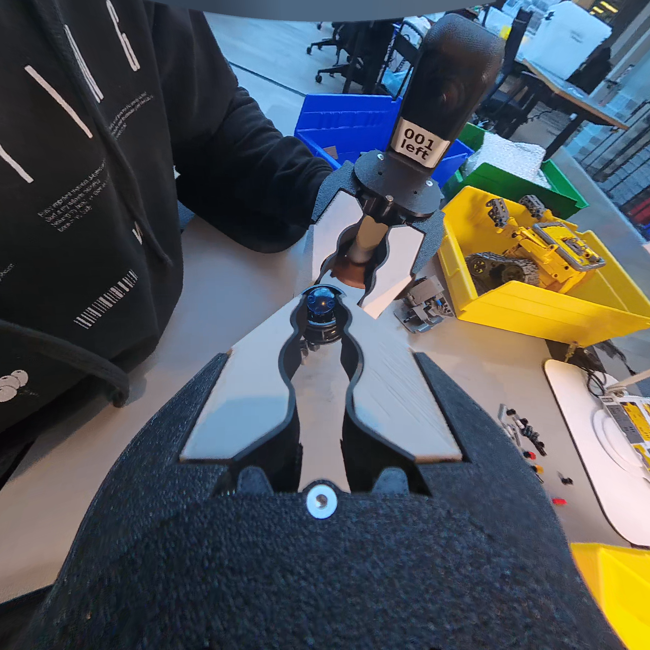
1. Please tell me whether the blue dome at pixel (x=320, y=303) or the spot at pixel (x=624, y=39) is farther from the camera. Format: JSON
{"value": "spot at pixel (x=624, y=39)"}
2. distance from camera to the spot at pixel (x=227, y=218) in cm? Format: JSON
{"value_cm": 35.8}
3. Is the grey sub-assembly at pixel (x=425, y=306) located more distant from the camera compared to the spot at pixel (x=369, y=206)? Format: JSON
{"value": true}
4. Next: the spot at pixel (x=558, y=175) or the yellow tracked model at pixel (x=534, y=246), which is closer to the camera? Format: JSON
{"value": "yellow tracked model at pixel (x=534, y=246)"}
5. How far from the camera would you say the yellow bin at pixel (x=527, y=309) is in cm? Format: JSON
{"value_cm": 38.0}
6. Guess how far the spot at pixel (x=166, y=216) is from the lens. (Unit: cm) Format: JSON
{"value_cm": 26.0}
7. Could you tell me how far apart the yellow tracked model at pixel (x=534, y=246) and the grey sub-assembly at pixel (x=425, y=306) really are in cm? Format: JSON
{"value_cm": 17.5}
